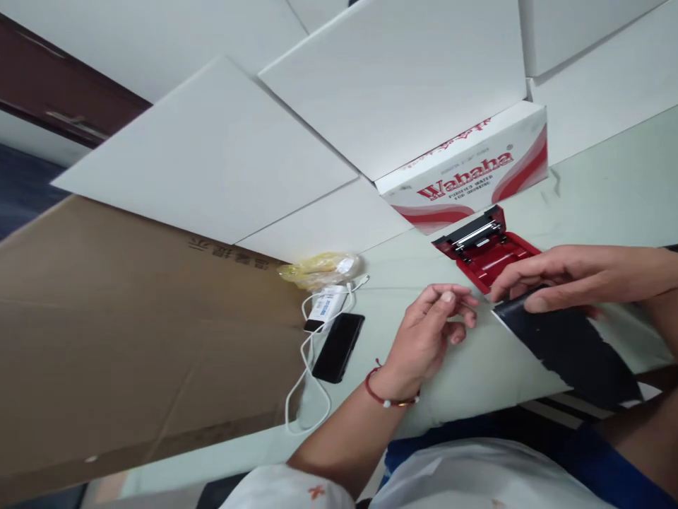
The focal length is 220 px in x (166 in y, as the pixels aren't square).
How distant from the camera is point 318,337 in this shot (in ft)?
1.939

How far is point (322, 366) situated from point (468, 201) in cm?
55.6

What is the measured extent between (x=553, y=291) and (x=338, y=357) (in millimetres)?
479

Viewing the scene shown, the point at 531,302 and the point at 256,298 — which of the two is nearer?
the point at 531,302

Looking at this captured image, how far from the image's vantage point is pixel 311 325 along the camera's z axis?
0.608 m

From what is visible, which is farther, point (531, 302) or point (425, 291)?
point (425, 291)

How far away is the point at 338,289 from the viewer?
1.982ft

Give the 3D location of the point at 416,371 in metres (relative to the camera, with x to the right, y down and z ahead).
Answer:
(0.071, 0.152, 0.208)

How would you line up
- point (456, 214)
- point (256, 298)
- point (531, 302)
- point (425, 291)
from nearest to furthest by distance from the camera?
point (531, 302), point (425, 291), point (456, 214), point (256, 298)

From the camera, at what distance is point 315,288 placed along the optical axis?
24.97 inches

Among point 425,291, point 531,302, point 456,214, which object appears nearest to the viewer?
point 531,302

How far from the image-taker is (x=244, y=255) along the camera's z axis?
2.110ft

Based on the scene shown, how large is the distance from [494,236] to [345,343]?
0.426m

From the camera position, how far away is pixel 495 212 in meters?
0.263

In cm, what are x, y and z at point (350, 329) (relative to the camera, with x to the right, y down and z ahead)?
(2.7, 21.9, 52.3)

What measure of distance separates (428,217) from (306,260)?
0.354 meters

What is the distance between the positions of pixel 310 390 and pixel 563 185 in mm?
774

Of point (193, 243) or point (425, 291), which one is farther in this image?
point (193, 243)

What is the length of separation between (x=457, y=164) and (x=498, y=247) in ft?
0.699

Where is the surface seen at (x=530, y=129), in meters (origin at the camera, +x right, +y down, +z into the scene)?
(0.303, -0.283, 0.286)

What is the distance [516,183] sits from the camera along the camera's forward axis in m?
0.378

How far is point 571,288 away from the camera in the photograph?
0.112 m

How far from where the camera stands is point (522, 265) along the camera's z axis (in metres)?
0.147
